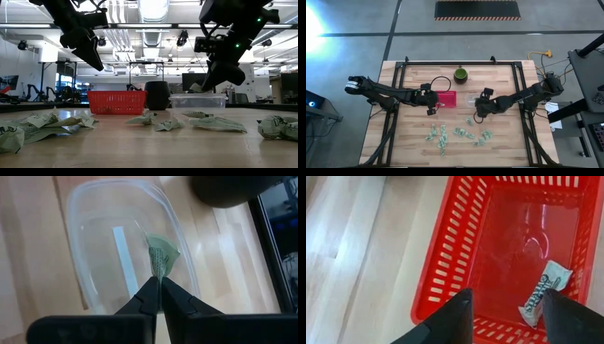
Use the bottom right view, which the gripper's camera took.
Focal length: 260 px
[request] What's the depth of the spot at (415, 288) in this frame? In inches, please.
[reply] 10.2 inches from the camera.
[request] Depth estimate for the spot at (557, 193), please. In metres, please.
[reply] 0.219 metres.
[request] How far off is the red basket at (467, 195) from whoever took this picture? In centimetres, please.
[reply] 22.0 centimetres, roughly.
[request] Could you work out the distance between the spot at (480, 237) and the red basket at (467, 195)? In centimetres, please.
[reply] About 4.1 centimetres.
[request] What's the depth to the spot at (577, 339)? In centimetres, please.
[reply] 7.1 centimetres from the camera.
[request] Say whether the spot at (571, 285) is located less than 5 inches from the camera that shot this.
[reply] no
